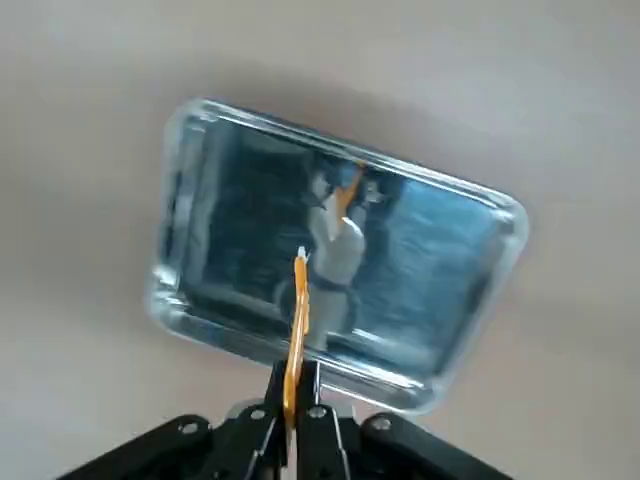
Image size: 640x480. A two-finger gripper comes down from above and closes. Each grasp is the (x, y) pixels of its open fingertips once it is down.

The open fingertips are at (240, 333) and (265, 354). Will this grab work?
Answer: No

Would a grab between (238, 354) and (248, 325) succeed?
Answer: Yes

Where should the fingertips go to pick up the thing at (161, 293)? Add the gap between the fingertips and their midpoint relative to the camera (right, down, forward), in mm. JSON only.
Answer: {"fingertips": [[200, 345], [212, 304]], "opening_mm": 48, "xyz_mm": [-108, 79, 362]}

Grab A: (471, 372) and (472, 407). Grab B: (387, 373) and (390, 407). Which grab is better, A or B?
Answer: B

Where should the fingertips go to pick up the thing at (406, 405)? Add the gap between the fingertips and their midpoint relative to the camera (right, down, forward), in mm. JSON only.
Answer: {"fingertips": [[388, 365], [389, 414]], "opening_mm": 54, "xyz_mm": [61, 136, 352]}

